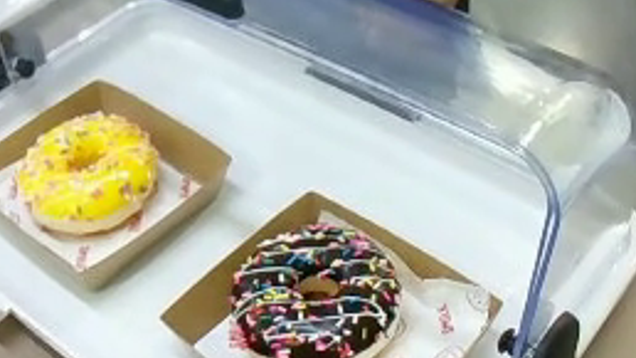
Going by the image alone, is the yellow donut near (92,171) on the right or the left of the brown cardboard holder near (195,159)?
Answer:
Left
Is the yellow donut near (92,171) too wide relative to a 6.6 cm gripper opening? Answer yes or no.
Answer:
Yes
